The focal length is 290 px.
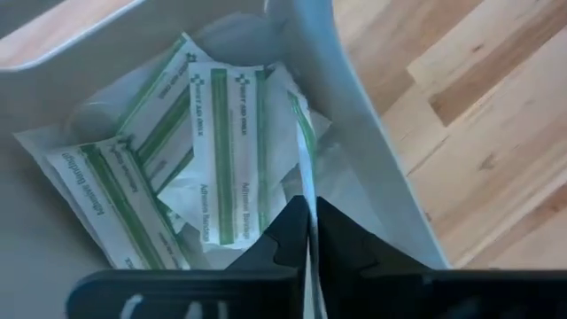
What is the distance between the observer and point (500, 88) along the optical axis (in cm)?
17.5

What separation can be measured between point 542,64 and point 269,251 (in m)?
0.21

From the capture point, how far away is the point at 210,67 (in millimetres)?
138

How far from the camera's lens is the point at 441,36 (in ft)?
0.53

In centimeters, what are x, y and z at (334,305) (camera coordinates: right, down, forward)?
(1.3, 3.8, 7.6)

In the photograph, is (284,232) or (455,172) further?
(455,172)

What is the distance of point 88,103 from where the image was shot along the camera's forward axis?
142 mm

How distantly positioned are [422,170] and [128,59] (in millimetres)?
175

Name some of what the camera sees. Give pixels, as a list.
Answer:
- narrow green-white strip [305, 168]

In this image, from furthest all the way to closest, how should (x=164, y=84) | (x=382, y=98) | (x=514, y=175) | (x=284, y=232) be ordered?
(x=514, y=175) → (x=382, y=98) → (x=164, y=84) → (x=284, y=232)

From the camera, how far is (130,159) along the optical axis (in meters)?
0.14

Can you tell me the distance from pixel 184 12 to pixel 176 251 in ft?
0.40

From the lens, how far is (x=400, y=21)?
0.518 ft

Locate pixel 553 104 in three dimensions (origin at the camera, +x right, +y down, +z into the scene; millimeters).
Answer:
(172, -37, 182)

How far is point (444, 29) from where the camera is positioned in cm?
16.2

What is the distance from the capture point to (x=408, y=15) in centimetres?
15.8

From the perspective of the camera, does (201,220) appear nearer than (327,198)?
Yes

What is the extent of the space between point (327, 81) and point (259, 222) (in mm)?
82
